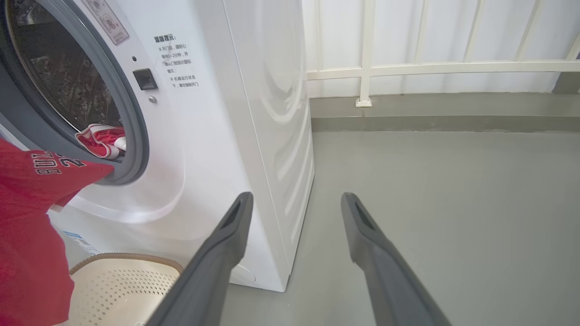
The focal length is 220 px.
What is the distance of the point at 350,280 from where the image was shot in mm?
463

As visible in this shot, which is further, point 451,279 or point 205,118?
point 451,279

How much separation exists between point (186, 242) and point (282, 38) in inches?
15.60

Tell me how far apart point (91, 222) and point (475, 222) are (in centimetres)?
86.8

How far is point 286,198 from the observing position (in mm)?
437

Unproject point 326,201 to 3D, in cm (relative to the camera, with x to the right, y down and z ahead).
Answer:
(10.9, 11.9, 65.7)

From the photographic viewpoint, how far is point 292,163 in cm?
45.9

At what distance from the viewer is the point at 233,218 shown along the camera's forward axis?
0.285ft

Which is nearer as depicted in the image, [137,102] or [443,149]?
[137,102]

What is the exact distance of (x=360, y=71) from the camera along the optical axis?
0.890 metres

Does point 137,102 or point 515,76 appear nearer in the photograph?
point 137,102

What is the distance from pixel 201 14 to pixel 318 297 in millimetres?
494

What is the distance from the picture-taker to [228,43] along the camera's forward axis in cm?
21.7

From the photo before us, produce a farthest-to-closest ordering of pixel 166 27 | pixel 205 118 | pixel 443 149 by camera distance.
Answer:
pixel 443 149 > pixel 205 118 > pixel 166 27

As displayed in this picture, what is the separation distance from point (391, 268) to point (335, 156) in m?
0.788

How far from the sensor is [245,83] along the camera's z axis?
0.253 m

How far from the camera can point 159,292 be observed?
19.08 inches

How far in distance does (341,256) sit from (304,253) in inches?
3.42

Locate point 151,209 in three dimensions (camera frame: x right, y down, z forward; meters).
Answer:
(-0.242, 0.084, 0.386)

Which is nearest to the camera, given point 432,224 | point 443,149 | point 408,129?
point 432,224

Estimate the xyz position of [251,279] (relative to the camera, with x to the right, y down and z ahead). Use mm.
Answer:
(-75, 233, 436)

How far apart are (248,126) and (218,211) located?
0.445 feet

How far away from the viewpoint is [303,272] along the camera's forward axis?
49.4cm
